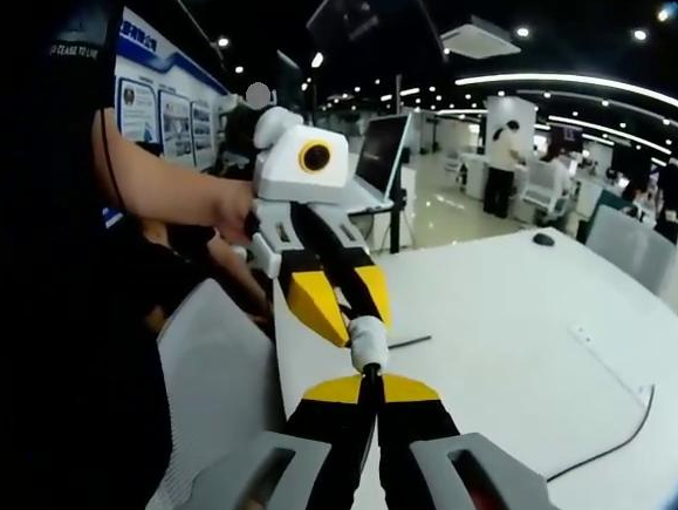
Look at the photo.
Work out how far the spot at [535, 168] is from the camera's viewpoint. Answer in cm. 210 centimeters.
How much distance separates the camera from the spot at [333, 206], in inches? 9 inches.
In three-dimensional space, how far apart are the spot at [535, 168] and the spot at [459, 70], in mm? 3188 millimeters.
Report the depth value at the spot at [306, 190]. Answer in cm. 20 centimeters.
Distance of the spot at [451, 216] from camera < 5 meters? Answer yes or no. Yes.
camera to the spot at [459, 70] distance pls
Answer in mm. 3621 millimeters.
